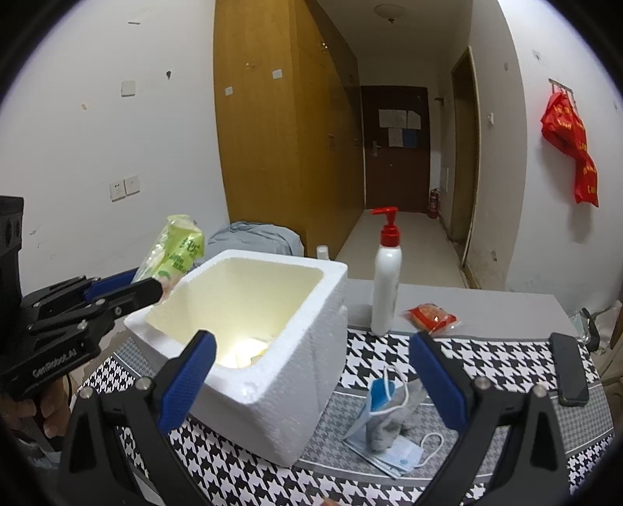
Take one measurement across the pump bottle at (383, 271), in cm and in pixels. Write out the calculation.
Physical span ≈ 3.7 cm
Opposite edges: (374, 271), (400, 271)
Span in the image = 400 − 374 = 26 px
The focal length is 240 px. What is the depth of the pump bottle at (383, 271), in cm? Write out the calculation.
Distance from the camera = focal length × physical span ÷ span in the image = 240 × 3.7 ÷ 26 = 34.2 cm
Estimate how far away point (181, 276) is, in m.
0.163
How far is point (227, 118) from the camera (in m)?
1.293
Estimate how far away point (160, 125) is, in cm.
93.3
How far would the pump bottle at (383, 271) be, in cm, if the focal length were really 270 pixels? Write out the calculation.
Distance from the camera = focal length × physical span ÷ span in the image = 270 × 3.7 ÷ 26 = 38.4 cm
